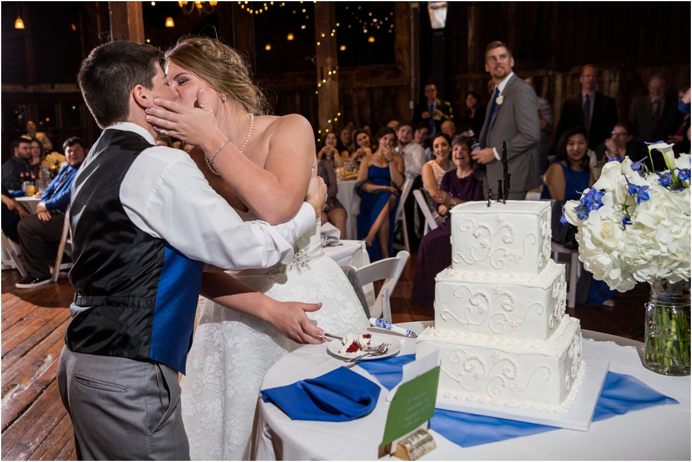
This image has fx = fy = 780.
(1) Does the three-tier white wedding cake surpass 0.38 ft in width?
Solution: yep
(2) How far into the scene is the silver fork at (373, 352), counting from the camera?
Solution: ~5.6 ft
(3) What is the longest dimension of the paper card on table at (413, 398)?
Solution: ~0.6 ft
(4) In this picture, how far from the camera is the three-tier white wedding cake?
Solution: ~4.7 ft
